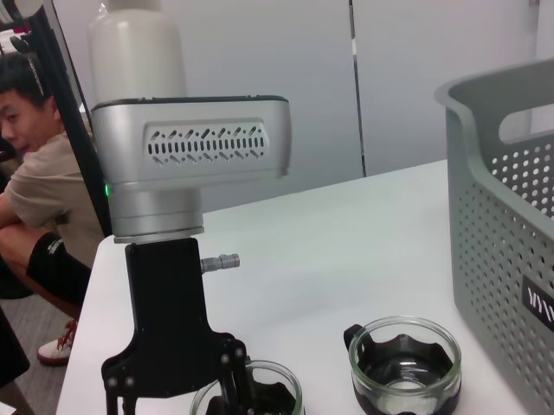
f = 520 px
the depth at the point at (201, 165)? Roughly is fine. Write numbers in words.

Twelve inches.

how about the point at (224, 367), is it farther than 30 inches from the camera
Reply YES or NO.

NO.

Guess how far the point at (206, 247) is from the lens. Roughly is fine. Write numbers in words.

Twenty-five inches.

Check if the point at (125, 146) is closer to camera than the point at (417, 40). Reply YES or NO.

YES.

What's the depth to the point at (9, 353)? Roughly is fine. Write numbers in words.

Twenty-five inches.

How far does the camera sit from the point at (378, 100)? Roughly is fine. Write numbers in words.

Thirty-one inches.

